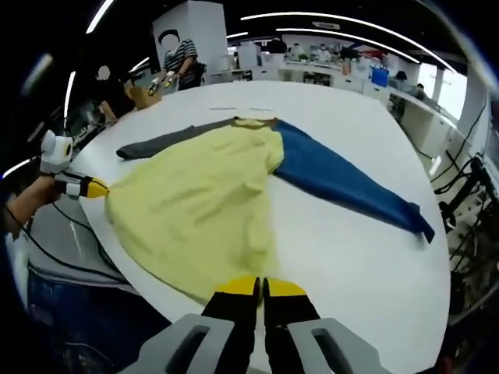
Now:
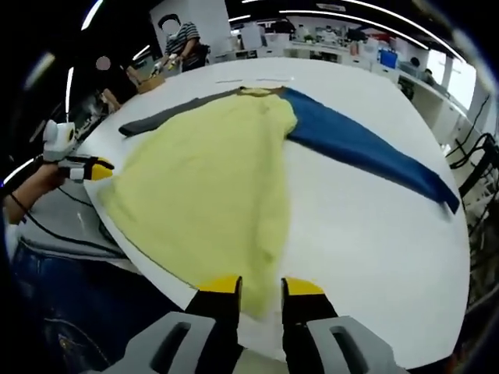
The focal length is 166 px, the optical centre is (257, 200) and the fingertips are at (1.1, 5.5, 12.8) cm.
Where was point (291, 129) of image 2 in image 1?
[278, 165]
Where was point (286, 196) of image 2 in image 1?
[272, 229]
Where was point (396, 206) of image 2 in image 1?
[371, 240]
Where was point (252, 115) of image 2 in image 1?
[244, 149]
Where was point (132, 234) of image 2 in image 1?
[131, 249]
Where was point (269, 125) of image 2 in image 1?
[259, 160]
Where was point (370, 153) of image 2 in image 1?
[351, 189]
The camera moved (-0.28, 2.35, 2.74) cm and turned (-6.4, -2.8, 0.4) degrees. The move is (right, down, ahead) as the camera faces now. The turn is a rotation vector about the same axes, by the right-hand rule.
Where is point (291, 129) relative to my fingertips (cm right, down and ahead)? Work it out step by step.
Match in image 1: (278, 165)
Lens distortion: too large to triangulate
Depth ≈ 23.1 cm
Right of the camera ≈ 5.2 cm
Down from the camera ≈ -10.6 cm
Offset = (right, down, depth) − fingertips = (5.2, -10.6, 23.1) − (1.1, 5.5, 12.8) = (4.1, -16.1, 10.3) cm
Between the fingers? no
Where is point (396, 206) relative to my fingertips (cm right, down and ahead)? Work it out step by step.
Match in image 1: (371, 240)
Lens distortion: too large to triangulate
Depth ≈ 14.6 cm
Right of the camera ≈ 16.7 cm
Down from the camera ≈ 0.7 cm
Offset = (right, down, depth) − fingertips = (16.7, 0.7, 14.6) − (1.1, 5.5, 12.8) = (15.6, -4.8, 1.8) cm
Between the fingers? no
